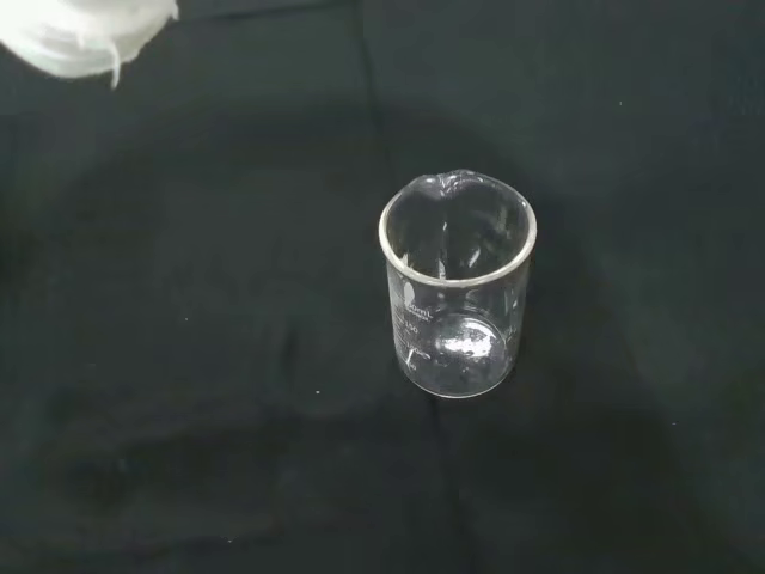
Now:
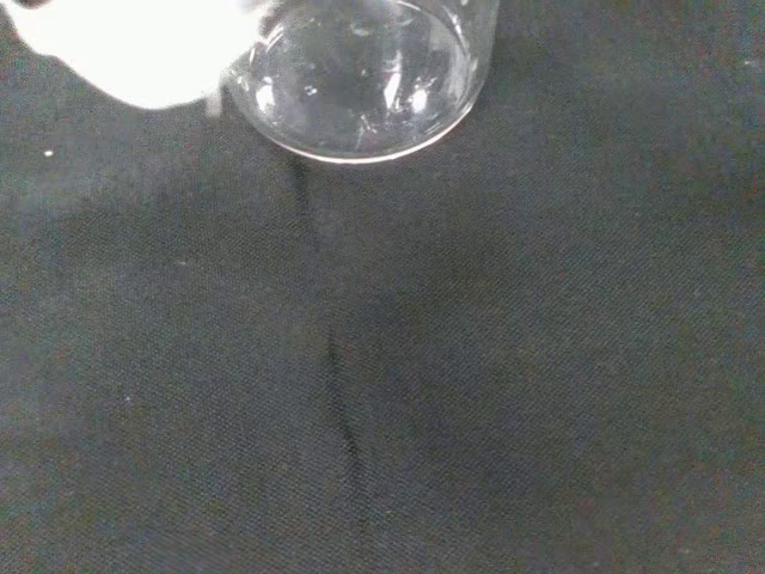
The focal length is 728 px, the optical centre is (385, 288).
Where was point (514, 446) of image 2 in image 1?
[535, 529]
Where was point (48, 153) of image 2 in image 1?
[318, 392]
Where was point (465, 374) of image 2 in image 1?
[512, 497]
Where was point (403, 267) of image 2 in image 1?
[482, 447]
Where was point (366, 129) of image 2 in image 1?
[463, 383]
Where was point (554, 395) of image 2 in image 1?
[551, 506]
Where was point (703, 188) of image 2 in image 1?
[617, 412]
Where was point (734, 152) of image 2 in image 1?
[631, 395]
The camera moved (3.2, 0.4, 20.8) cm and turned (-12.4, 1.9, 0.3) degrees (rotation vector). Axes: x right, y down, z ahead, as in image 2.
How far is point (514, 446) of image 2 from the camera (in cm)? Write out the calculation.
Same point in image 1: (535, 529)
Lens distortion: small
Without the rotation = (535, 529) rotated by (12.4, -1.9, -0.3) degrees = (505, 362)
Shift in y = 362 - 446 = -84 px
Pixels from centre = 362 - 288 = 74 px
Depth = (focal length * move down - pixels from centre * move ahead) / shift = (728 * 0.4 - 74 * 20.8) / (-84) = (291.2 - 1539.2) / (-84) = -1248 / (-84) = 14.9 cm
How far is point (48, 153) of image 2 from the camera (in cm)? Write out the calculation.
Same point in image 1: (318, 392)
Lens distortion: small
Without the rotation = (318, 392) rotated by (12.4, -1.9, -0.3) degrees = (294, 234)
Shift in x = 294 - 48 = 246 px
Pixels from centre = 294 - 385 = -91 px
Depth = (focal length * move right - pixels from centre * move ahead) / shift = (728 * 3.2 - (-91) * 20.8) / 246 = (2329.6 - (-1892.8)) / 246 = 4222.4 / 246 = 17.2 cm
